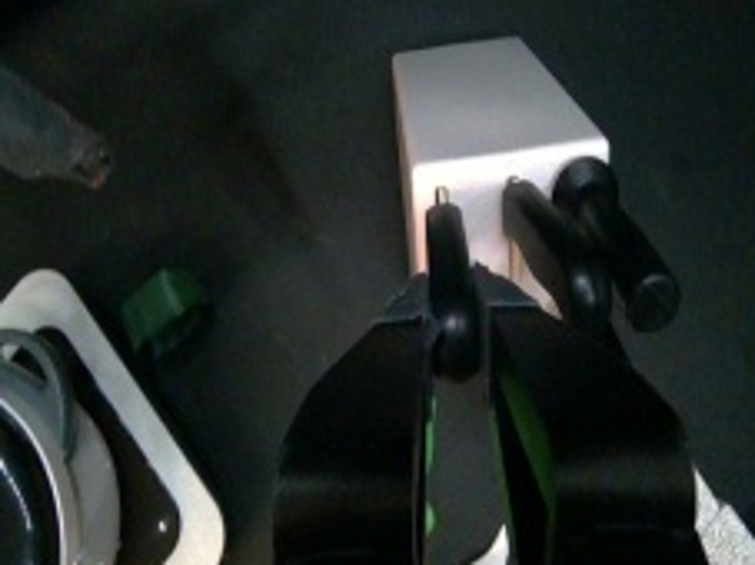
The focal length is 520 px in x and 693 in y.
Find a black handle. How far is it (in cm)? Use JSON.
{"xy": [587, 191], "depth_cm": 17.1}
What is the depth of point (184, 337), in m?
0.30
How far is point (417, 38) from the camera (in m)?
0.33
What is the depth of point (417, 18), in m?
0.33
